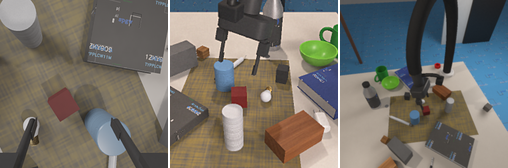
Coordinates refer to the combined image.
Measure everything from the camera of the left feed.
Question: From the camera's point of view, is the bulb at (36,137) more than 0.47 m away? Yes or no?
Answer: no

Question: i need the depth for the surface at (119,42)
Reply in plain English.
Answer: The depth is 0.208 m.

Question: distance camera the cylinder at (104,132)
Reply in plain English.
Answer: Roughly 0.169 m from the viewpoint.

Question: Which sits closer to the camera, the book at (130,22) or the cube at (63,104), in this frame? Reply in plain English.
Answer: Pretty sure it's the cube.

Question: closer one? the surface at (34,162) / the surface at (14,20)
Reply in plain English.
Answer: That's the surface at (14,20).

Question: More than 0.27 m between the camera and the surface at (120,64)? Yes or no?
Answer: no

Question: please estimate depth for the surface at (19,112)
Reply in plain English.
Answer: Somewhere near 0.200 m.

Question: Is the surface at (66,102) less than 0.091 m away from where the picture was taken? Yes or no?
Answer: no

